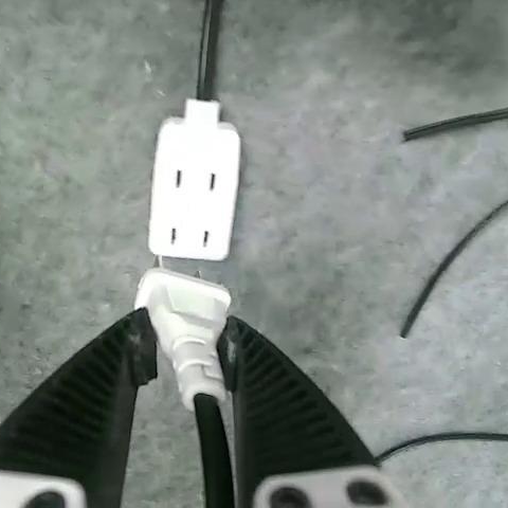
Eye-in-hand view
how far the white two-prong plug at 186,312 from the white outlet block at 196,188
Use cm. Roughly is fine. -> 6 centimetres or so.
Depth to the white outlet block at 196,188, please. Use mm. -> Around 166 millimetres.
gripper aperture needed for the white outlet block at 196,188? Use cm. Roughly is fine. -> 3 centimetres or so.
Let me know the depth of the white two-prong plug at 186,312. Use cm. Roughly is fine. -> I'd estimate 12 centimetres.
